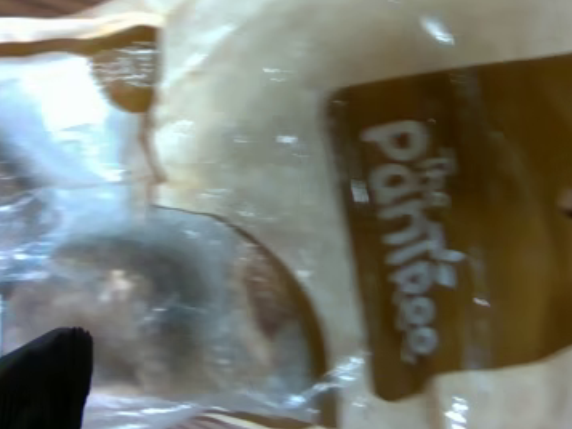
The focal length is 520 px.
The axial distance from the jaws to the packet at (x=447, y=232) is 41 millimetres.
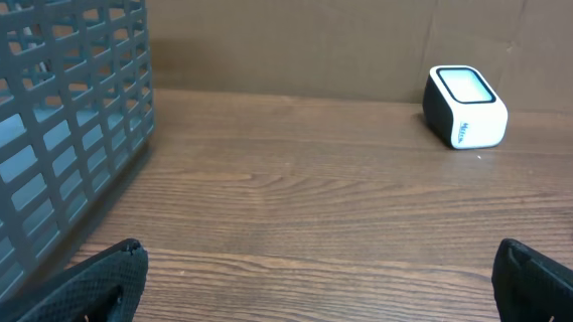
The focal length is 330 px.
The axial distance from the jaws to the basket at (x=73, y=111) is 161 millimetres.
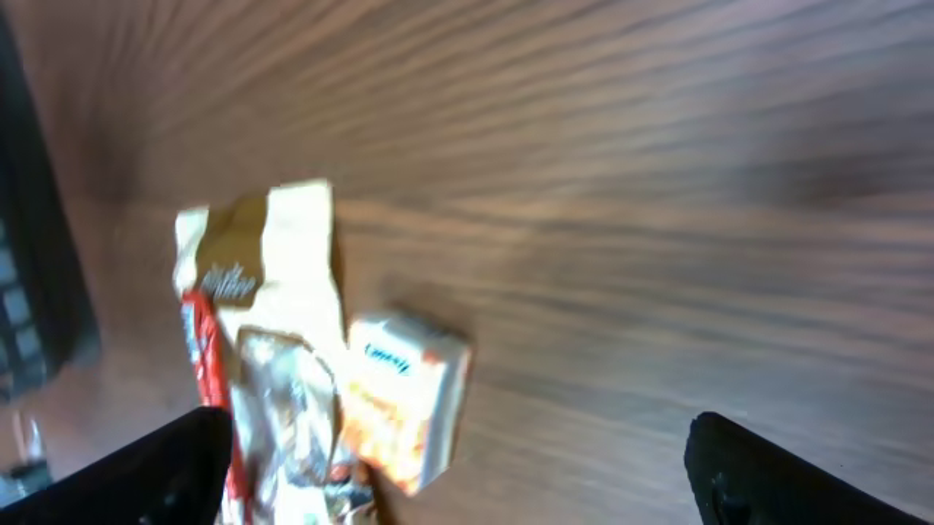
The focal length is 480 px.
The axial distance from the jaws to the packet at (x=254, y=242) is 164 millimetres.
